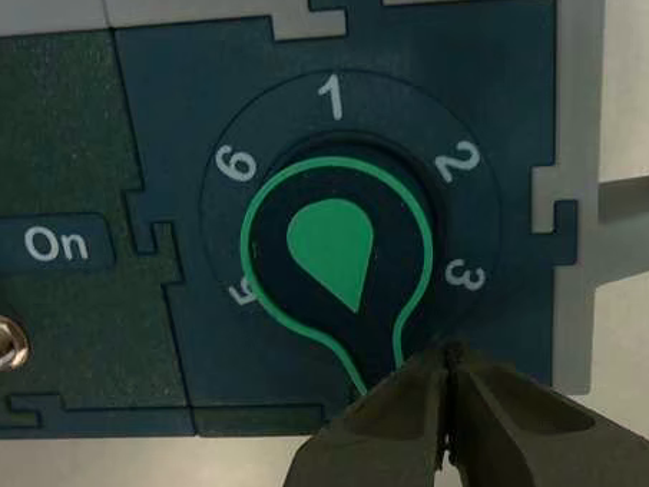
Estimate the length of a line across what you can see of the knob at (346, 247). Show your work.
True span ≈ 4.2 cm
Opposite edges: (268, 179), (416, 307)
Span in the image = √((416 - 268)² + (307 - 179)²) = 196 px
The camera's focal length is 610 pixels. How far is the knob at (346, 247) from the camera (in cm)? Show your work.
Distance from the camera = focal length · true span / span in the image = 610 · 4.2 / 196 = 13.1 cm
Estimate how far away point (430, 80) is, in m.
0.138
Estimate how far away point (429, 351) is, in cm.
12.9
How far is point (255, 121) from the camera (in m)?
0.142
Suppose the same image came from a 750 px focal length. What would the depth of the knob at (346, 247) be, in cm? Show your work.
Distance from the camera = focal length · true span / span in the image = 750 · 4.2 / 196 = 16.1 cm
